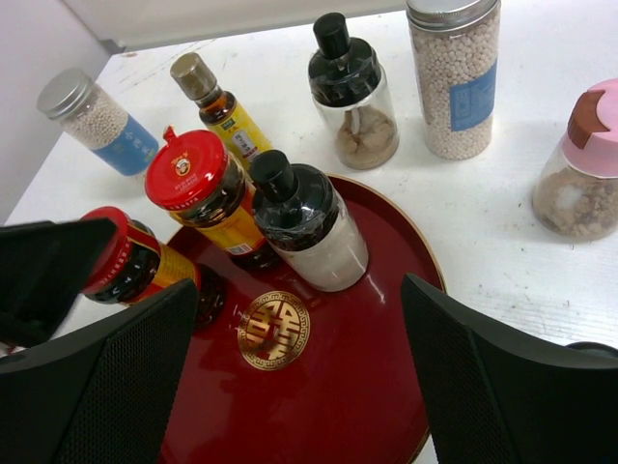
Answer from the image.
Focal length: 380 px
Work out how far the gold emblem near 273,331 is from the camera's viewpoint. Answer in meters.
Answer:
0.335 meters.
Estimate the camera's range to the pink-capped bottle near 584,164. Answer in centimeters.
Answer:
22.5 centimeters.
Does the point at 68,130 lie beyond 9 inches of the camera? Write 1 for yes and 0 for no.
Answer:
1
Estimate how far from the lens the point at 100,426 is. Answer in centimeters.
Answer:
8.3 centimeters.
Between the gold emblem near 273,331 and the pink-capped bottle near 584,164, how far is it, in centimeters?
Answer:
25.8 centimeters.
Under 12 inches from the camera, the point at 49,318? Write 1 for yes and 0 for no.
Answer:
1
